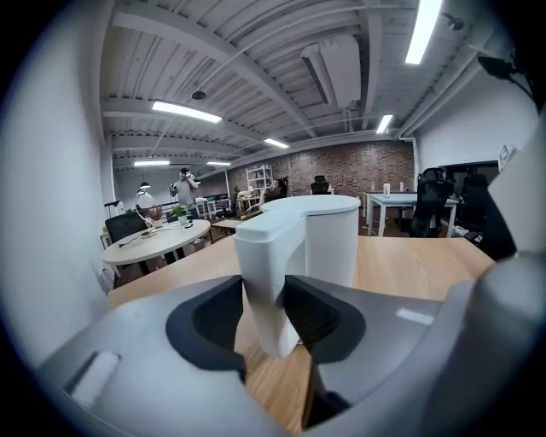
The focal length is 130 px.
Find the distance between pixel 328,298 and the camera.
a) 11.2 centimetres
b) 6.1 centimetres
b
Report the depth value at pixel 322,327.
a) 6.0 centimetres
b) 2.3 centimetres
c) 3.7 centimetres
a
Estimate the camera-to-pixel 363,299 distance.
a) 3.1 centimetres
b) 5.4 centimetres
b
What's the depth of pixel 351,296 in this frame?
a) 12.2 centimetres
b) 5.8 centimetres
b
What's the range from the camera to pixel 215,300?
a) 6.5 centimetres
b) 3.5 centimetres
a
